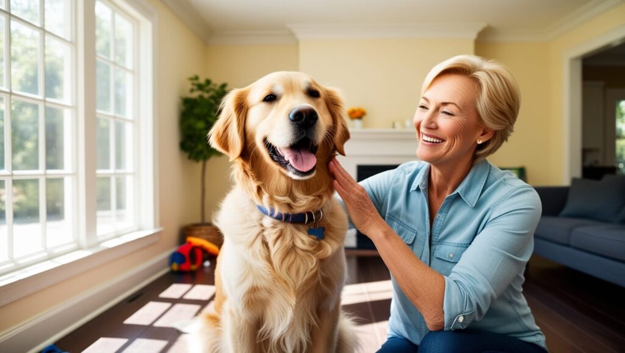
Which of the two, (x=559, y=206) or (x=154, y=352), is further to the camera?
(x=559, y=206)

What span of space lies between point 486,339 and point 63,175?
2.44m

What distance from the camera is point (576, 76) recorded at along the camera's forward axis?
16.6 ft

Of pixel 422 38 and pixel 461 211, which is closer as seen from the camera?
pixel 461 211

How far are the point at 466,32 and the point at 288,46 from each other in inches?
91.8

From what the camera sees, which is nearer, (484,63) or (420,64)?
(484,63)

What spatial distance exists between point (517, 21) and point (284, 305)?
5.08 meters

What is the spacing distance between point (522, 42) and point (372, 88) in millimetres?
2221

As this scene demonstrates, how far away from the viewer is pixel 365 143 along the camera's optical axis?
15.9 feet

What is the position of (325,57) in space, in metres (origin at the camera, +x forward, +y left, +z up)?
(5.02, -0.16, 1.55)

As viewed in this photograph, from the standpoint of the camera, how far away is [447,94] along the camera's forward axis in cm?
123

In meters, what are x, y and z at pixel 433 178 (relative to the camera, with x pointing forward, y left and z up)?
(1.37, -0.43, -0.01)

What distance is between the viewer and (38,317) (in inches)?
79.0

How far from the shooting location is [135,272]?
10.0 ft

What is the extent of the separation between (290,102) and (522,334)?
1.02 meters

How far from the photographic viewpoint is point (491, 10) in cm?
445

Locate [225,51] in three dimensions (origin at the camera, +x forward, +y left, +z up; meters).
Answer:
(5.38, 1.21, 1.74)

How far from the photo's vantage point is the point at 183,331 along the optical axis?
2.19 metres

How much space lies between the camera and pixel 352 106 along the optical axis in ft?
16.5

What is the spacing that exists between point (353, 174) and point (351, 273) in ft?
5.26

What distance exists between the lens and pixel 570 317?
2.49 metres

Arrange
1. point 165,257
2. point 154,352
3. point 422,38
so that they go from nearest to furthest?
point 154,352, point 165,257, point 422,38

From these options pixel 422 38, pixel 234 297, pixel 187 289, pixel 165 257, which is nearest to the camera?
pixel 234 297
